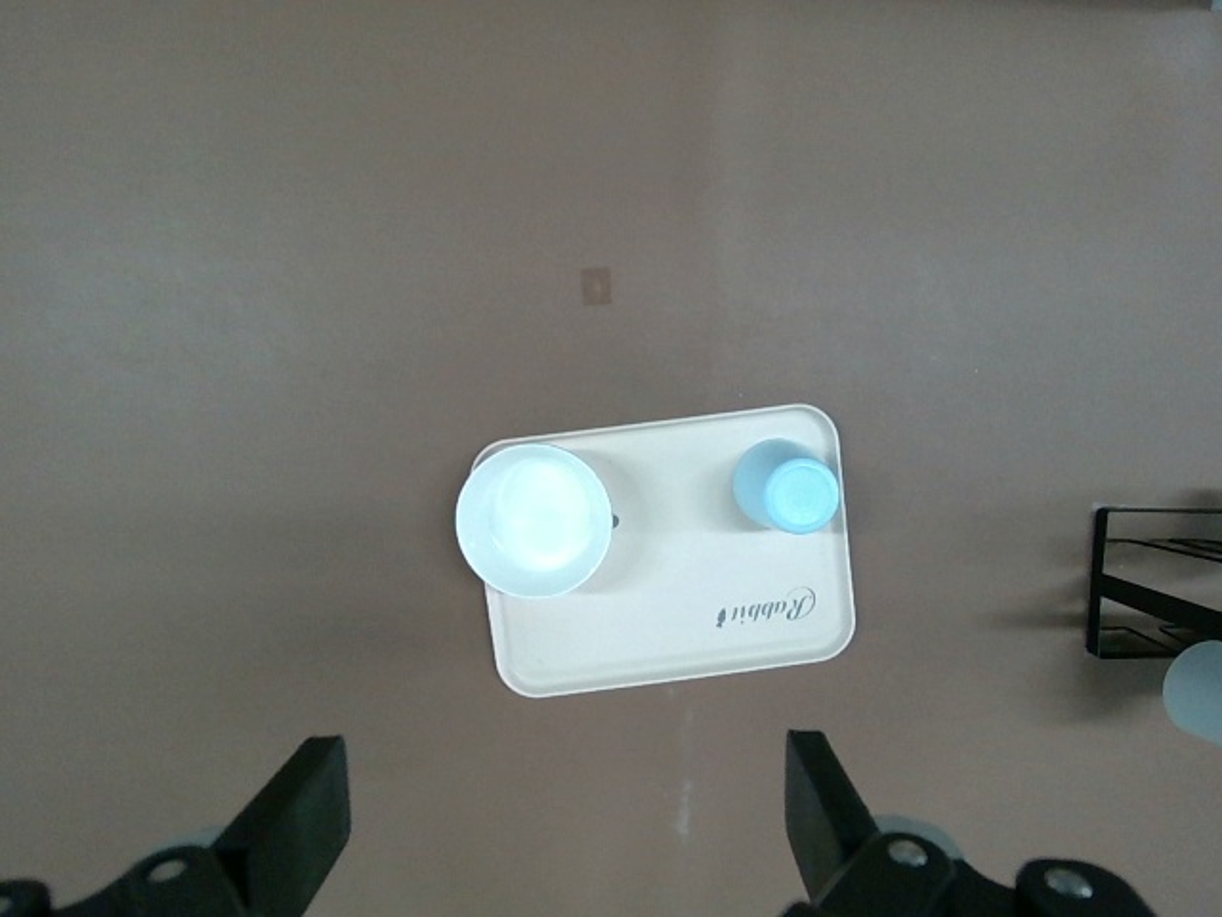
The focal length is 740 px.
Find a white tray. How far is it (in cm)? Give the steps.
Pixel: (697, 593)
Endpoints: (650, 422), (682, 678)
Apparent size = sqrt((682 - 650)**2 + (678 - 422)**2) = 258 px
Real size ~ 22.0 cm
Depth = focal length * real size / apparent size = 740 * 22.0 / 258 = 63.1 cm
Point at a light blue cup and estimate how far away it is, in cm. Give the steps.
Pixel: (787, 491)
Endpoints: (767, 526), (806, 449)
Apparent size = sqrt((806 - 767)**2 + (526 - 449)**2) = 86 px
Real size ~ 6.2 cm
Depth = focal length * real size / apparent size = 740 * 6.2 / 86 = 53.3 cm
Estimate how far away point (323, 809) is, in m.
0.138
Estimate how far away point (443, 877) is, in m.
0.645
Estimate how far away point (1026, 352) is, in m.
0.615
